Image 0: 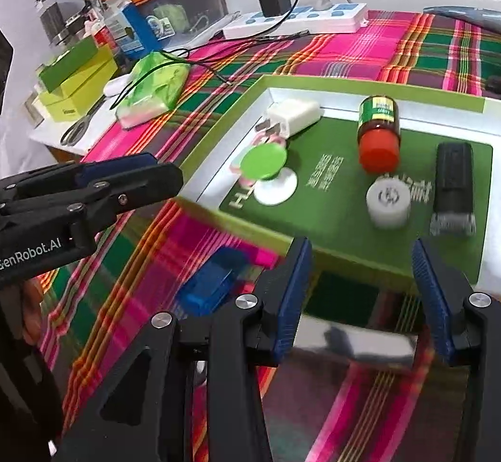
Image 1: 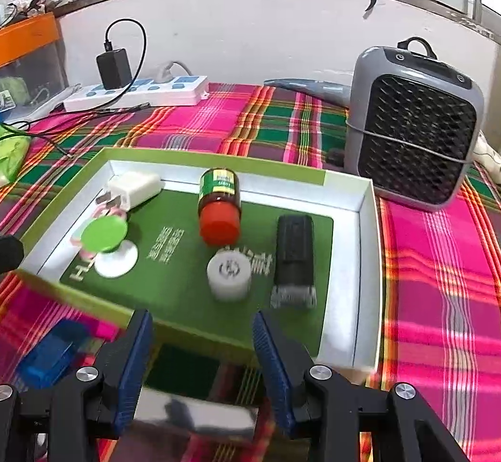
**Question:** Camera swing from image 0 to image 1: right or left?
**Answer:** Right.

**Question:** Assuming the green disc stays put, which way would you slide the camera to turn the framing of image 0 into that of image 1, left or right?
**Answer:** Right.

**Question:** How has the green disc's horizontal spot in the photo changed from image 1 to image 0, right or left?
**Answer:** Right.

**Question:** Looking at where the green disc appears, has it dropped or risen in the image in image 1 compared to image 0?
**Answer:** Dropped.

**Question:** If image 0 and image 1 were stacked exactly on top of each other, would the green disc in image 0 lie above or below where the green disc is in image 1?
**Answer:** Above.

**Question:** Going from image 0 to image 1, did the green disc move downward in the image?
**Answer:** Yes.

